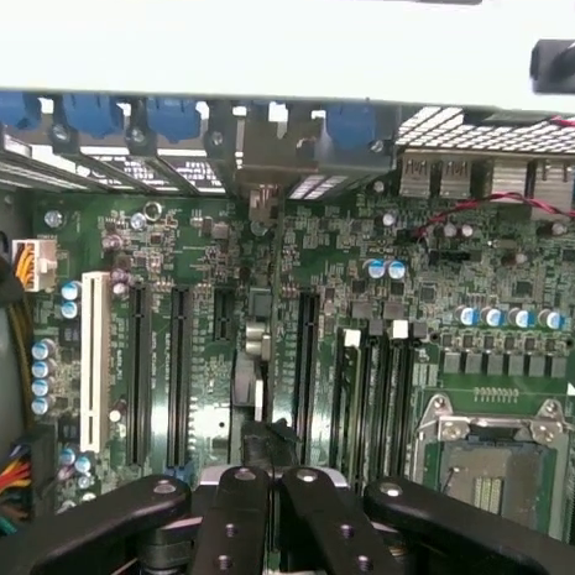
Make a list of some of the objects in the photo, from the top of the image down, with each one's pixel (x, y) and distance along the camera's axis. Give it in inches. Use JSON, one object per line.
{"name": "blue plastic clip", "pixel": [94, 115], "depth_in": 4.5}
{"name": "blue plastic clip", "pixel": [177, 120], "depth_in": 4.5}
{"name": "blue plastic clip", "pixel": [350, 126], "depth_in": 4.5}
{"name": "blue capacitor", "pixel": [376, 268], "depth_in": 8.9}
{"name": "blue capacitor", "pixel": [396, 270], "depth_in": 8.9}
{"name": "blue capacitor", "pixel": [71, 291], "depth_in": 9.1}
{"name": "black memory slot", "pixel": [309, 302], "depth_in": 9.0}
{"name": "white expansion slot", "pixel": [95, 304], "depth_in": 9.0}
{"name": "blue capacitor", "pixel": [69, 309], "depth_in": 9.2}
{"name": "black memory slot", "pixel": [181, 327], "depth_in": 9.4}
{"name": "blue capacitor", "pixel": [40, 406], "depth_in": 9.3}
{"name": "black memory slot", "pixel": [139, 414], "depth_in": 9.5}
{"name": "black memory slot", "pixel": [380, 417], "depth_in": 9.4}
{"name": "black memory slot", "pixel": [401, 422], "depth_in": 9.4}
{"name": "blue capacitor", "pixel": [83, 464], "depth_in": 9.4}

